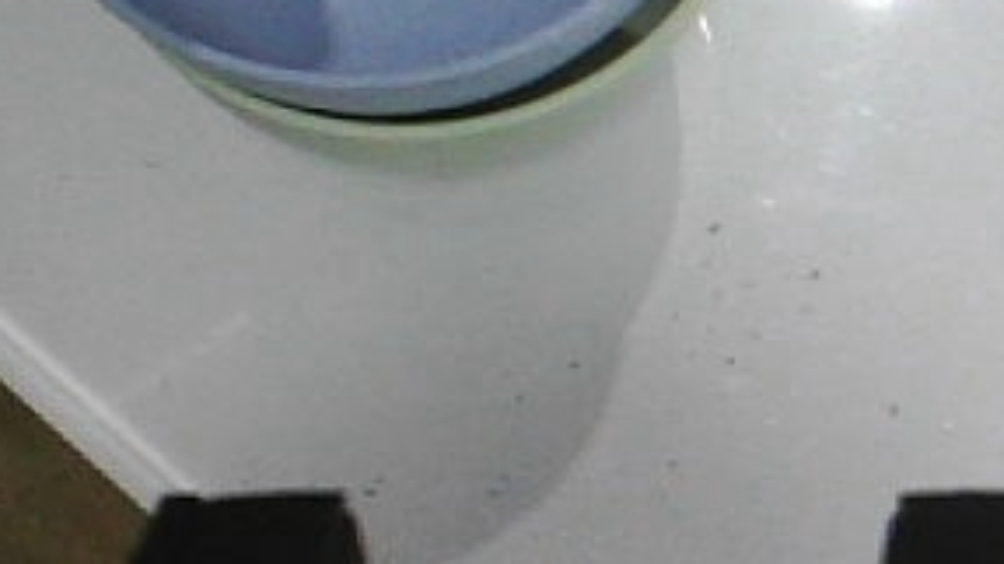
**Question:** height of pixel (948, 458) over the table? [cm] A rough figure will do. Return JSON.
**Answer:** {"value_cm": 0}

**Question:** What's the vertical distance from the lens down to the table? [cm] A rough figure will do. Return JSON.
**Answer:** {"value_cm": 34}

